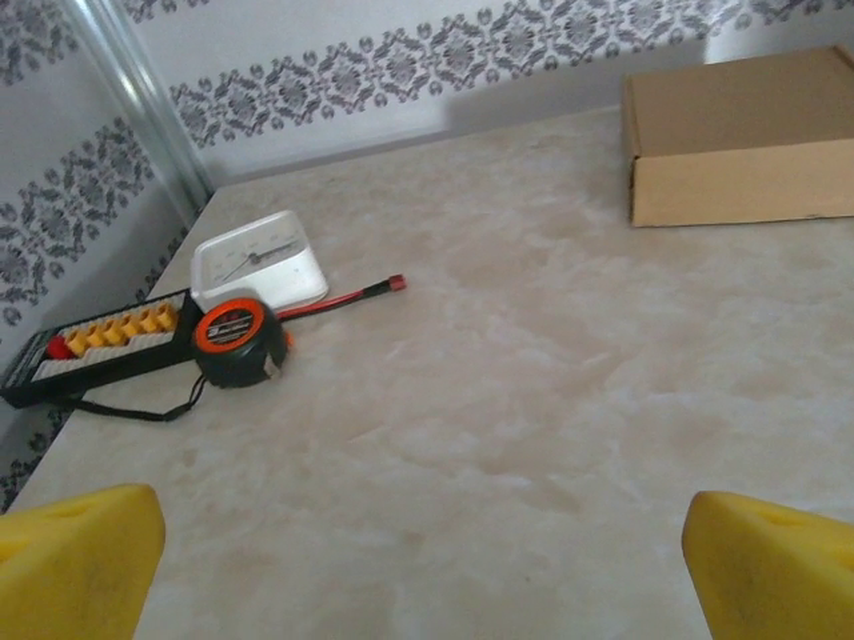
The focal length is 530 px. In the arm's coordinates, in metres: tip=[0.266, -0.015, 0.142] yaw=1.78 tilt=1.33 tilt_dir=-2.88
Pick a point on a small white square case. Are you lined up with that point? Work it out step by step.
Small white square case: at (256, 260)
Going straight down, the gripper lands: below the image
Gap right in the image ~ -0.143 m
Gap up in the image ~ 0.272 m
Image right, in the arm's axes = (cos(yaw), sin(yaw)) = (cos(1.78), sin(1.78)) = (-0.208, 0.978)
Image up, in the arm's axes = (-sin(yaw), cos(yaw)) = (-0.978, -0.208)
Move = gap right * image right + gap up * image up = -0.143 * (-0.208, 0.978) + 0.272 * (-0.978, -0.208) = (-0.236, -0.196) m
New position = tip + move = (0.266, -0.015) + (-0.236, -0.196) = (0.030, -0.211) m
Distance to move = sqrt((-0.236)**2 + (-0.196)**2) = 0.307 m
Lined up (within 0.02 m)? 0.307 >= 0.02, so no
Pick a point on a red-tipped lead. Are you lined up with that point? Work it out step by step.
Red-tipped lead: at (348, 296)
Going straight down, the gripper lands: below the image
Gap right in the image ~ -0.078 m
Gap up in the image ~ 0.245 m
Image right, in the arm's axes = (cos(yaw), sin(yaw)) = (cos(1.78), sin(1.78)) = (-0.208, 0.978)
Image up, in the arm's axes = (-sin(yaw), cos(yaw)) = (-0.978, -0.208)
Move = gap right * image right + gap up * image up = -0.078 * (-0.208, 0.978) + 0.245 * (-0.978, -0.208) = (-0.223, -0.127) m
New position = tip + move = (0.266, -0.015) + (-0.223, -0.127) = (0.043, -0.142) m
Distance to move = sqrt((-0.223)**2 + (-0.127)**2) = 0.257 m
Lined up (within 0.02 m)? 0.257 >= 0.02, so no
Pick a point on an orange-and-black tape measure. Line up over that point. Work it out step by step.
Orange-and-black tape measure: at (238, 343)
Going straight down, the gripper lands: below the image
Gap right in the image ~ -0.131 m
Gap up in the image ~ 0.179 m
Image right, in the arm's axes = (cos(yaw), sin(yaw)) = (cos(1.78), sin(1.78)) = (-0.208, 0.978)
Image up, in the arm's axes = (-sin(yaw), cos(yaw)) = (-0.978, -0.208)
Move = gap right * image right + gap up * image up = -0.131 * (-0.208, 0.978) + 0.179 * (-0.978, -0.208) = (-0.148, -0.165) m
New position = tip + move = (0.266, -0.015) + (-0.148, -0.165) = (0.118, -0.180) m
Distance to move = sqrt((-0.148)**2 + (-0.165)**2) = 0.222 m
Lined up before moving (within 0.02 m)? 0.222 >= 0.02, so no
